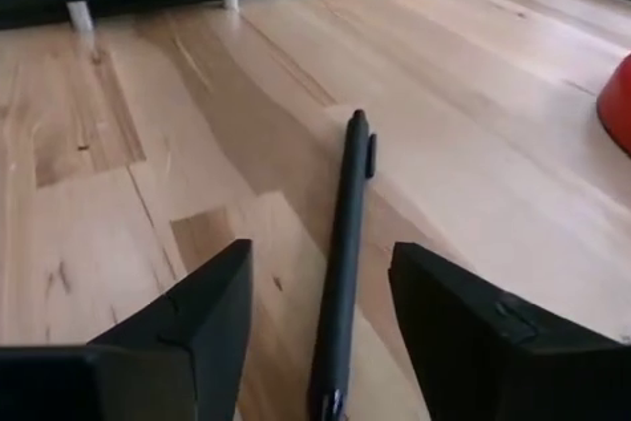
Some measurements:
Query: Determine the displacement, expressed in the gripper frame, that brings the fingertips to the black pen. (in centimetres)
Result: It needs 0.2 cm right, 2.9 cm down and 0.3 cm back.
